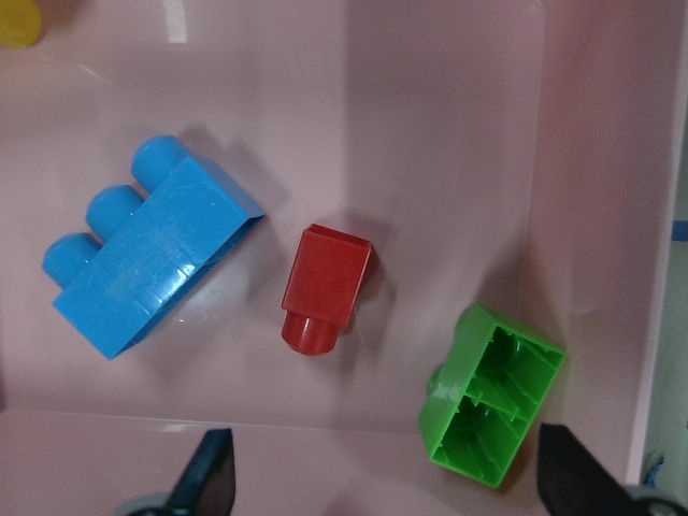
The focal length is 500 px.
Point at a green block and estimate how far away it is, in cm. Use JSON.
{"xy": [488, 391], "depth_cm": 20.7}
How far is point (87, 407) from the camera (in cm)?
26.8
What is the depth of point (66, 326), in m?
0.26
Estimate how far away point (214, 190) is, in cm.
21.7
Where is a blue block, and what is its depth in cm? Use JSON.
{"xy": [163, 241], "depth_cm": 22.0}
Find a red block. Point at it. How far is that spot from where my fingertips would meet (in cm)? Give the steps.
Where the fingertips would meet: at (382, 438), depth ≈ 16.0 cm
Red block: at (328, 269), depth ≈ 21.9 cm
Ahead = object depth − fingertip depth = 21.9 − 16.0 = 5.9 cm
Right of the fingertips ≈ -2.0 cm
Down from the fingertips ≈ -5.3 cm
Straight-line distance = √(ahead² + right² + down²) = √(5.9² + (-2.0)² + (-5.3)²) = 8.2 cm
